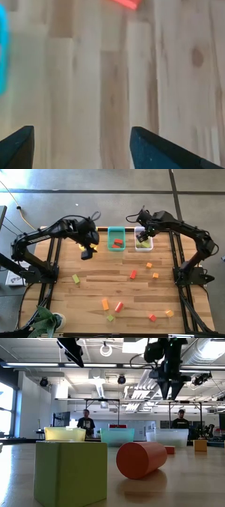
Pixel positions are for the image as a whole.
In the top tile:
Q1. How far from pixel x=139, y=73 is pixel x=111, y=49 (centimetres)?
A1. 5.8 centimeters.

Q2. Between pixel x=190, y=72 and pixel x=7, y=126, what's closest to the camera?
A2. Pixel x=7, y=126.

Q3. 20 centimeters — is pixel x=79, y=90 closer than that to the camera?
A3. Nope.

